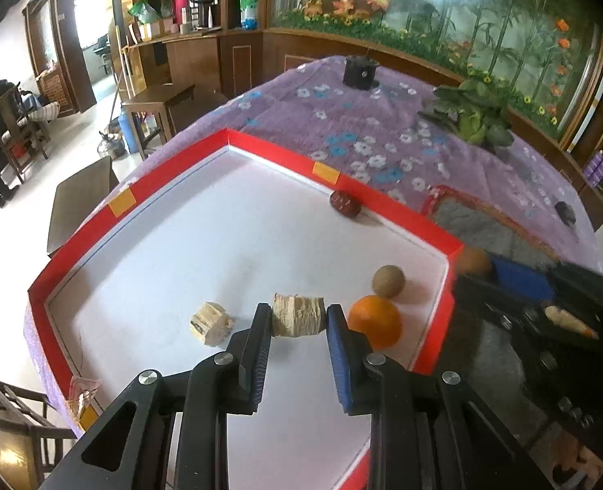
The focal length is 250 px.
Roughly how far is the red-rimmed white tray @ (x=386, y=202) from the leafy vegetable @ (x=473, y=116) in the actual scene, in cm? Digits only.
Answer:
30.9
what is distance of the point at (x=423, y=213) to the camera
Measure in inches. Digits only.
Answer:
9.0
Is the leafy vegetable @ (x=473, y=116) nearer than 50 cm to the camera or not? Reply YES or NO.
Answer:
YES
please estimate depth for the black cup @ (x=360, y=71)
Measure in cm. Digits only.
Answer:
38.6
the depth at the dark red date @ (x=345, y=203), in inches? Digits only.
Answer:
8.0
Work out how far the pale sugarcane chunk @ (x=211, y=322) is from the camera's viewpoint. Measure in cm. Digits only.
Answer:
12.1
